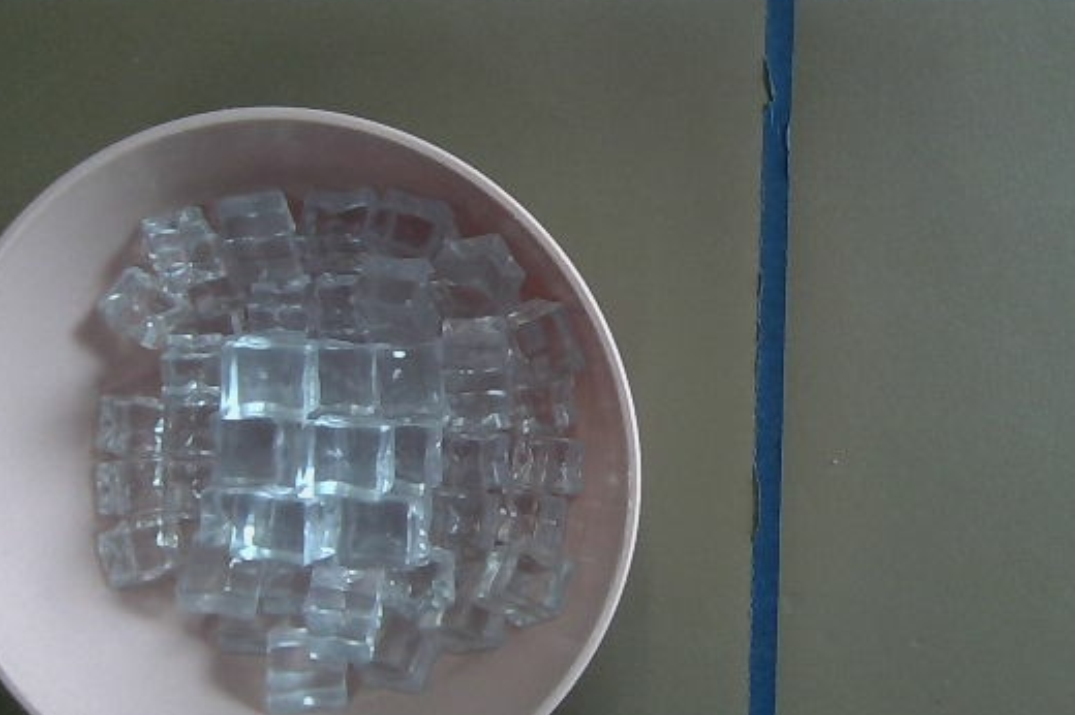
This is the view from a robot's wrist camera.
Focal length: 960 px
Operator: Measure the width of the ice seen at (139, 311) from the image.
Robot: 0.9 in
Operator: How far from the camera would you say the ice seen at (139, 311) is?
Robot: 12.1 in
